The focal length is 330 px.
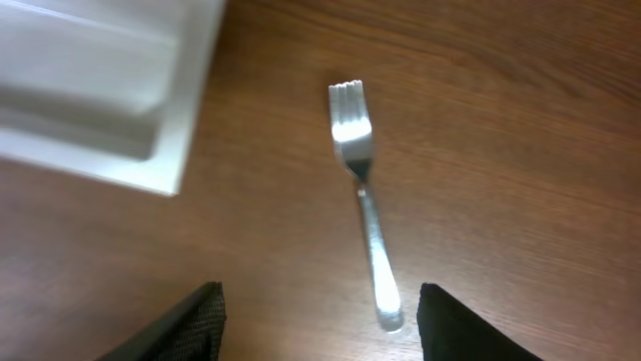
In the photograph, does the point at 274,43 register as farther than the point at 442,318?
Yes

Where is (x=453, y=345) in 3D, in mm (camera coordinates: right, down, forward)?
(30, 37, 71)

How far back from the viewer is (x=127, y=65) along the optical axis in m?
0.234

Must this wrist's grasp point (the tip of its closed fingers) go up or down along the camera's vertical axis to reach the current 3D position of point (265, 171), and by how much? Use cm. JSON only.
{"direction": "up", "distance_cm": 4.0}

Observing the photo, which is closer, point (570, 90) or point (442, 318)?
point (442, 318)

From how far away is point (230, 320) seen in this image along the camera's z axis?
0.811 feet

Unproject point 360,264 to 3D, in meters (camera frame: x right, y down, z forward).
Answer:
(0.033, 0.065, 0.249)

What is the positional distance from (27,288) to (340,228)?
238 millimetres

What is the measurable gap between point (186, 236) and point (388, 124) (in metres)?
0.173

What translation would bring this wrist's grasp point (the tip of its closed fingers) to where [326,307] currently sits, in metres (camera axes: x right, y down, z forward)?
(0.007, 0.064, 0.155)

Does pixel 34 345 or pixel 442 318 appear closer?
pixel 442 318

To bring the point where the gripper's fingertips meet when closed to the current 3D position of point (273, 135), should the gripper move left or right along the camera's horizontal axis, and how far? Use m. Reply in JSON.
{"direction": "left", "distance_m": 0.032}

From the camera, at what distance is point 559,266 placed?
0.837ft

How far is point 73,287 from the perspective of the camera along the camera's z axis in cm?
24.2

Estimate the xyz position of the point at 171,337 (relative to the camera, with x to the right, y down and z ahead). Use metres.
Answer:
(-0.029, 0.031, 0.064)

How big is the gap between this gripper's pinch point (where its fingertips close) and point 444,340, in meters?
0.036

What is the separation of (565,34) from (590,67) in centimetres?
3.3

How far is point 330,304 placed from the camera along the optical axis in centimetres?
25.0

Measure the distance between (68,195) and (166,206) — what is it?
7.3 centimetres

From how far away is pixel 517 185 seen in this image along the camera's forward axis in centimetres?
25.1

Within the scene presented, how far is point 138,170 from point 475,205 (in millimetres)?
235

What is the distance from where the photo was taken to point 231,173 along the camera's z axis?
24.3 centimetres

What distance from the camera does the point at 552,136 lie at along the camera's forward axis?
0.822ft

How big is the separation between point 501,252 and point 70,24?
36.3 centimetres

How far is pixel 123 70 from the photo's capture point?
9.23 inches
